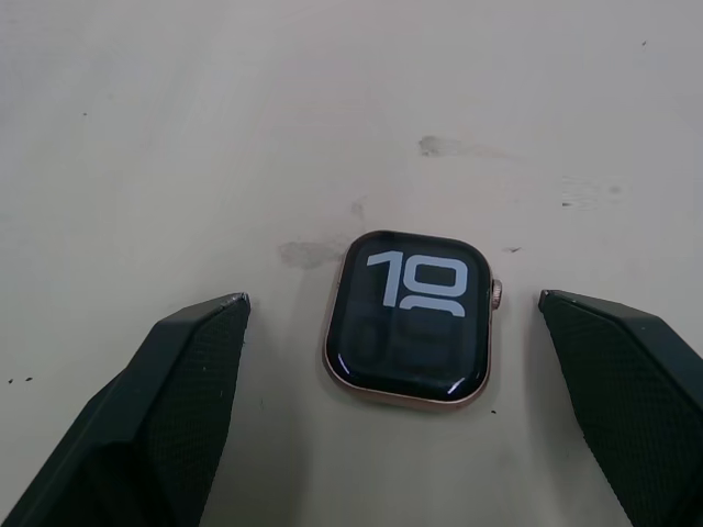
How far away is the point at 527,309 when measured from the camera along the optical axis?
107 millimetres

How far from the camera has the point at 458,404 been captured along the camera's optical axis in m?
0.089

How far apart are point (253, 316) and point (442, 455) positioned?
0.053 m

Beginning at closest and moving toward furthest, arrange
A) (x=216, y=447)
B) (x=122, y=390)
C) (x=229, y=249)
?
(x=122, y=390)
(x=216, y=447)
(x=229, y=249)

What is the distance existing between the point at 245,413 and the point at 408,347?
3.8cm

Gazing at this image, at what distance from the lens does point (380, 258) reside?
0.105 meters

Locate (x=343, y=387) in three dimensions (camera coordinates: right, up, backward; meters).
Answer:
(-0.002, -0.027, -0.093)

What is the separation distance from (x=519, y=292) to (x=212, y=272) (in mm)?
78

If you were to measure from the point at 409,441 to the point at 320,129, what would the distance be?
3.83 inches

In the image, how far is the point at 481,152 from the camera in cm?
13.5

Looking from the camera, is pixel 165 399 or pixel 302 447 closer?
pixel 165 399

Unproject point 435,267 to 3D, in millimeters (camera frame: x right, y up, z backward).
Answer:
(19, -1, -103)

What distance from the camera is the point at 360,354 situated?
0.093 metres

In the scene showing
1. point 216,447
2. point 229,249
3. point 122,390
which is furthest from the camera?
point 229,249

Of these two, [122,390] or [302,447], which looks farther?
[302,447]

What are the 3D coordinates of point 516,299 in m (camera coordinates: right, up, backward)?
(0.041, -0.009, -0.108)

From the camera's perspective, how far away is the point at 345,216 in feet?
0.397

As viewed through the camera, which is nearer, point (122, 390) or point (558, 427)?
point (122, 390)

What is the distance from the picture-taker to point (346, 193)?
0.125m

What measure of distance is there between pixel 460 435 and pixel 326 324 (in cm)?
3.8

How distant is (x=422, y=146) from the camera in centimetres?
13.6

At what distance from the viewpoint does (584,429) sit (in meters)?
0.086
